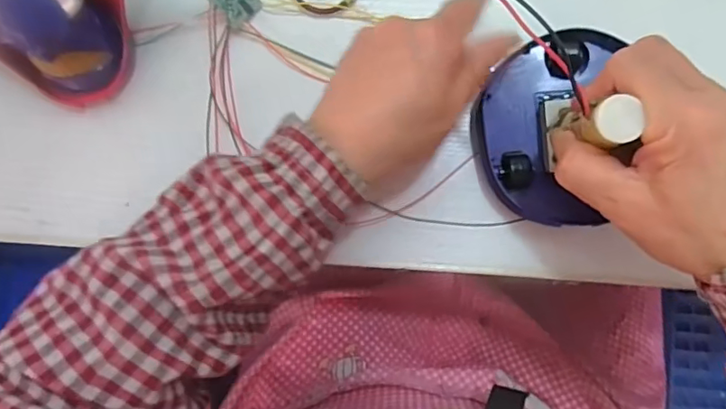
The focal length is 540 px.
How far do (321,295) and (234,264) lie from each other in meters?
0.255

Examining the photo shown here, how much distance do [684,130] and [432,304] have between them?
0.331 meters

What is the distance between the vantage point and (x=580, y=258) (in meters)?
0.318

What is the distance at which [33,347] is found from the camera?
23.8 centimetres

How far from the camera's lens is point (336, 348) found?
477 mm

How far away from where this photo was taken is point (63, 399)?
0.238 metres

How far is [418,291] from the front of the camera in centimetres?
51.0

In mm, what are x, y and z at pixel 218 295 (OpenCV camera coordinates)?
(-62, 39, 238)

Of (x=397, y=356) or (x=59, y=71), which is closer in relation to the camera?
(x=59, y=71)

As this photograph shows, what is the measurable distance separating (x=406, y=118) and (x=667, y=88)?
0.374ft

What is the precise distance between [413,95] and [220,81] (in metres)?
0.137

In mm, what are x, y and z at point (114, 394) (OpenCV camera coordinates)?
(-106, 80, 238)

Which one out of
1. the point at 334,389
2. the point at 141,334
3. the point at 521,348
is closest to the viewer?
the point at 141,334

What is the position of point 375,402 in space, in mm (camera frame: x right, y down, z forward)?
(10, 147, 410)

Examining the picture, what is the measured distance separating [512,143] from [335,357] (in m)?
0.259

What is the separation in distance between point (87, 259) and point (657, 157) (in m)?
0.255

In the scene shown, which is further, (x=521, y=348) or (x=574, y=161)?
(x=521, y=348)

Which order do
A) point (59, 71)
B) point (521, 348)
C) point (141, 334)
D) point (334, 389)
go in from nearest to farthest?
1. point (141, 334)
2. point (59, 71)
3. point (334, 389)
4. point (521, 348)

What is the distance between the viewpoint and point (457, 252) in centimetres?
33.0

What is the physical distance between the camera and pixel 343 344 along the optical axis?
0.477 meters

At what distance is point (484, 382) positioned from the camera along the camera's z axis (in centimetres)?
45.5

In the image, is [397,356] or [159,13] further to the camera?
[397,356]

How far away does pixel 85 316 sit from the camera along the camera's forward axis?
24.8cm
